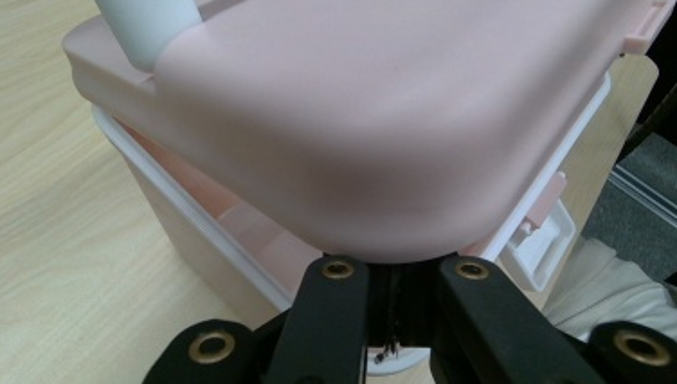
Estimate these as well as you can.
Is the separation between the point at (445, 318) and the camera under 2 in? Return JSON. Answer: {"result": false}
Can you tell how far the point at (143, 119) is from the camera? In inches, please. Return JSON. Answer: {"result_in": 4.5}
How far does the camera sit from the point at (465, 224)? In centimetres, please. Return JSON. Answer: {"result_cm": 8.0}
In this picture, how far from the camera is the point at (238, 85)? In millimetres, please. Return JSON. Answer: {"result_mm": 82}
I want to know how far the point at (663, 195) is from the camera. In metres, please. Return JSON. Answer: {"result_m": 1.236}
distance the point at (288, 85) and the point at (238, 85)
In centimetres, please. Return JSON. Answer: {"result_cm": 1.2}
